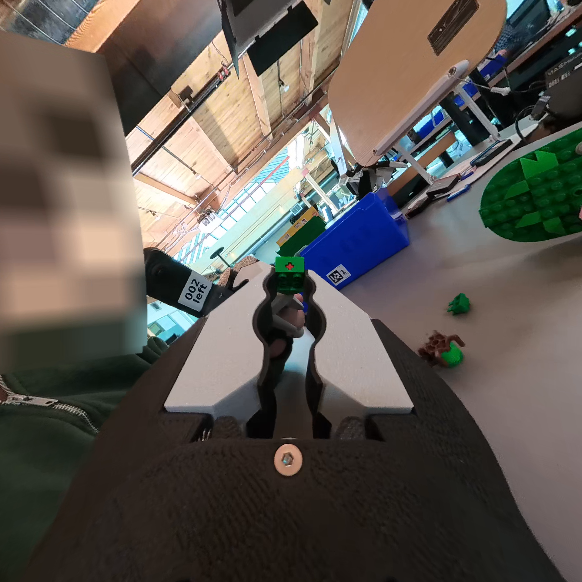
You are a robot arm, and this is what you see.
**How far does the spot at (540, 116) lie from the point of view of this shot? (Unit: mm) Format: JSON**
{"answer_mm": 383}

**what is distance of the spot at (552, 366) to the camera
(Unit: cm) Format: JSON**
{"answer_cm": 11.9}

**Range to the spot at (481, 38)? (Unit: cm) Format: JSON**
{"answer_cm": 37.9}

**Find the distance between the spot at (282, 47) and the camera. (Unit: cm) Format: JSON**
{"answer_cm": 74.2}

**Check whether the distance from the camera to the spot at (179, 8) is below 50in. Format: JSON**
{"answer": false}

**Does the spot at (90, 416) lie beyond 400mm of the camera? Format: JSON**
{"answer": false}

